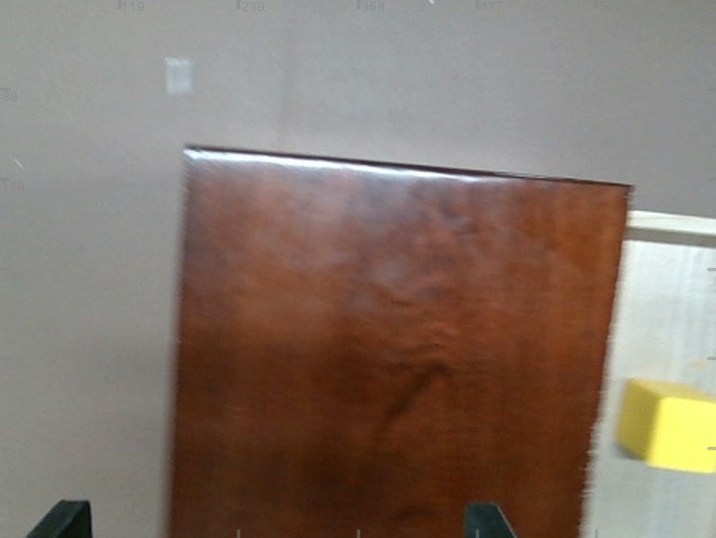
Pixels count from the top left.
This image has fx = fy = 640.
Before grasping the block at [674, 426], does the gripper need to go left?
Nope

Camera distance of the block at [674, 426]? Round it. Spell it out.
Forty-two centimetres

